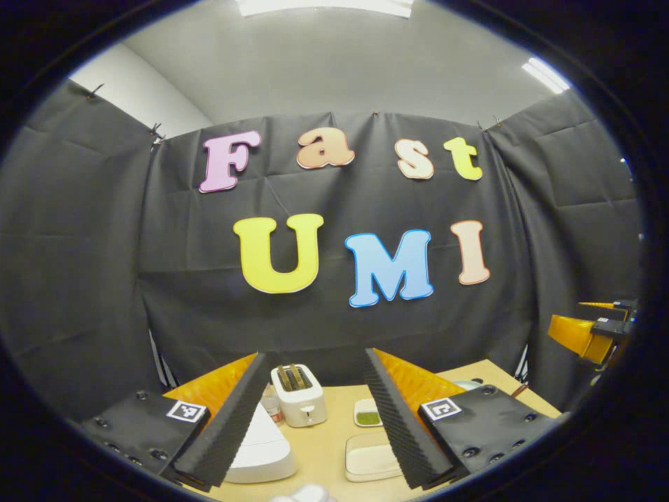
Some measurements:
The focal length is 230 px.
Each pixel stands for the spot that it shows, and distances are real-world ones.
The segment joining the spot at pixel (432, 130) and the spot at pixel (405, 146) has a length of 0.230 meters.
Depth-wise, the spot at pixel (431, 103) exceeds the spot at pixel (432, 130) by 0.802 meters.
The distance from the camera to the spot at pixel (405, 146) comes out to 0.914 meters.
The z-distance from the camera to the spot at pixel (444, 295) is 0.845 meters.
